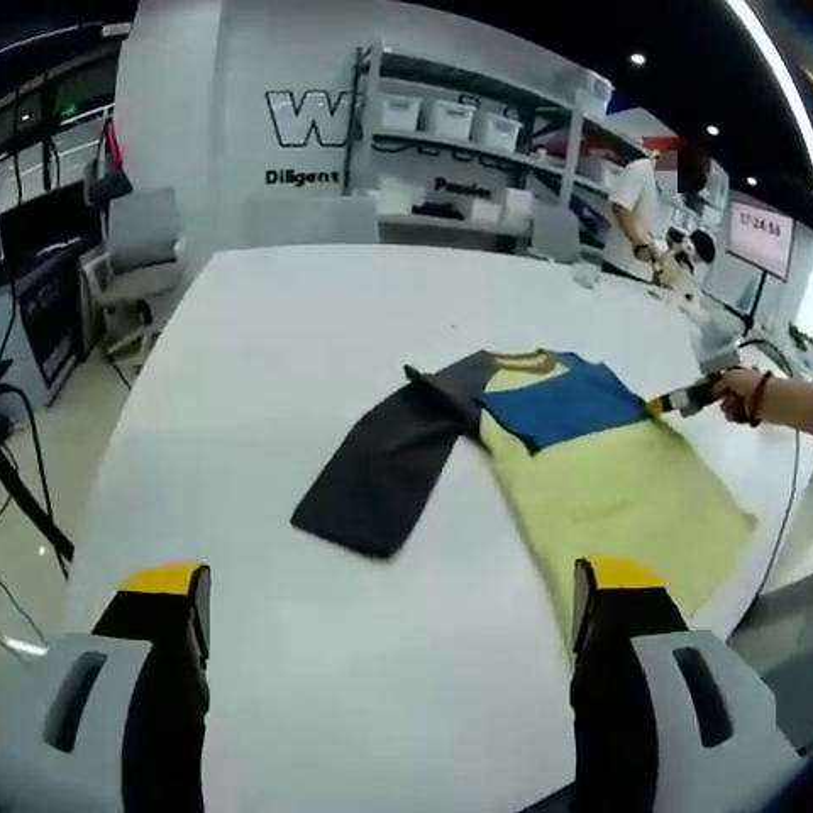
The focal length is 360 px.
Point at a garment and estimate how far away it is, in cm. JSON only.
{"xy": [634, 190], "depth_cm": 114.4}
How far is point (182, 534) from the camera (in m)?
0.244
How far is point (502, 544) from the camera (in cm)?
26.5
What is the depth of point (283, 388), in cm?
40.8
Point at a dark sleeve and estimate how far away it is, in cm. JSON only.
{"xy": [366, 500], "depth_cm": 28.1}
